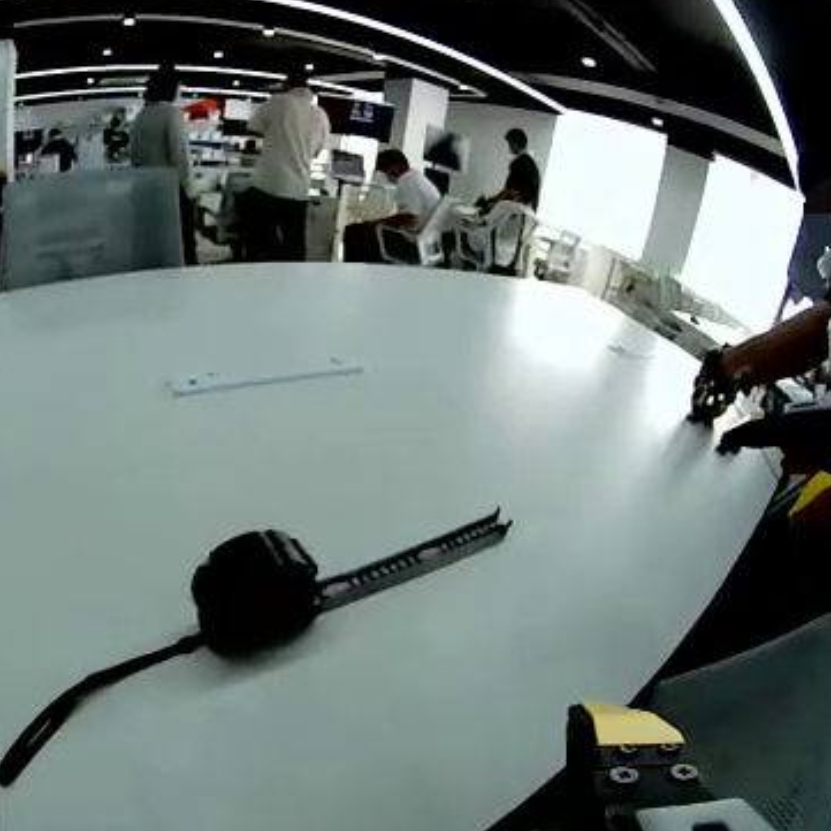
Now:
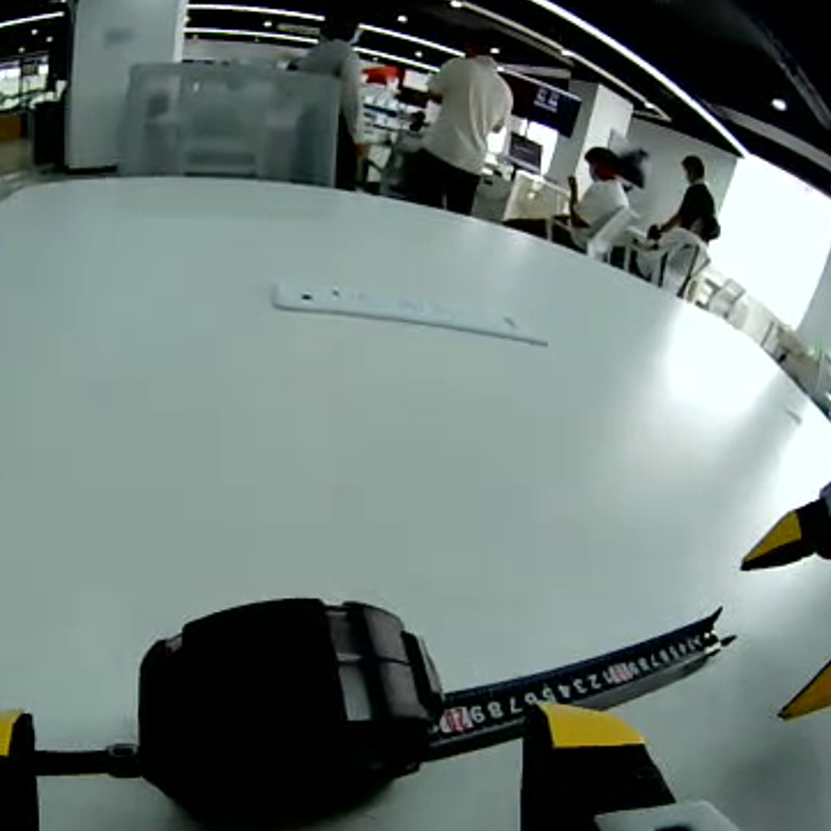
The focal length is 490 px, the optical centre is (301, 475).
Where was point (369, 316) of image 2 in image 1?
[252, 391]
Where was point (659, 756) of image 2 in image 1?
[482, 589]
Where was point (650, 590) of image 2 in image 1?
[458, 510]
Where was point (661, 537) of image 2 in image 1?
[464, 480]
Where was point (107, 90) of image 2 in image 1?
out of view
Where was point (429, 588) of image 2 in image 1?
[326, 535]
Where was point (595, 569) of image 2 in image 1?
[418, 507]
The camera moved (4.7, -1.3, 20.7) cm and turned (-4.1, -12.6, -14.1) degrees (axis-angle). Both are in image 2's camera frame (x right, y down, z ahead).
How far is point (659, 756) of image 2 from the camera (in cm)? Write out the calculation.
Match in image 1: (482, 589)
Lens distortion: too large to triangulate
Depth by eye: about 15.2 cm
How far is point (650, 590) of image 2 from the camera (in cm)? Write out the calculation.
Match in image 1: (458, 510)
Lens distortion: too large to triangulate
Depth by eye: about 21.9 cm
